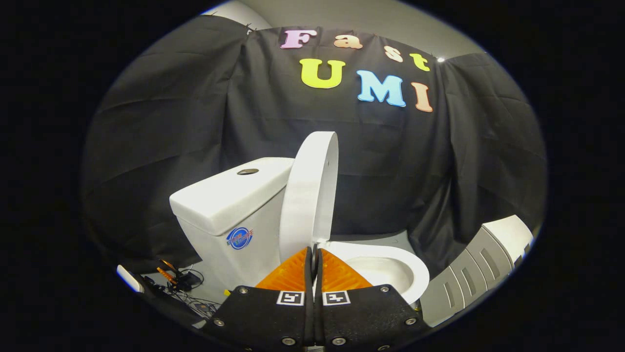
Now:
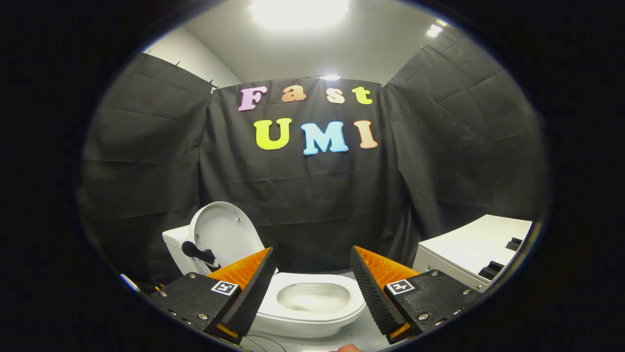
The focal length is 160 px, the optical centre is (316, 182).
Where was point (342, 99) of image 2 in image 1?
[400, 59]
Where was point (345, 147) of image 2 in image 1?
[403, 103]
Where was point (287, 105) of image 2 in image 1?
[341, 50]
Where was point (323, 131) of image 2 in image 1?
[381, 81]
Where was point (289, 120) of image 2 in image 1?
[342, 63]
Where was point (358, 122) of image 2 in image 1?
[416, 84]
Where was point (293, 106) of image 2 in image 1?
[347, 52]
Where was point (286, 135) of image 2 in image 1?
[338, 77]
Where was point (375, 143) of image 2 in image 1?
[430, 109]
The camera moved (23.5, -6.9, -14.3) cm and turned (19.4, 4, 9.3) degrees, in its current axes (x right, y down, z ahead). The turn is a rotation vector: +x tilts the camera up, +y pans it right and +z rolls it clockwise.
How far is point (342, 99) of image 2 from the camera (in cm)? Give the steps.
In image 1: (400, 59)
Lens distortion: too large to triangulate
Estimated depth ≈ 142.0 cm
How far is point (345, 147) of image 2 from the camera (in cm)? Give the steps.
In image 1: (403, 103)
Lens distortion: too large to triangulate
Estimated depth ≈ 131.7 cm
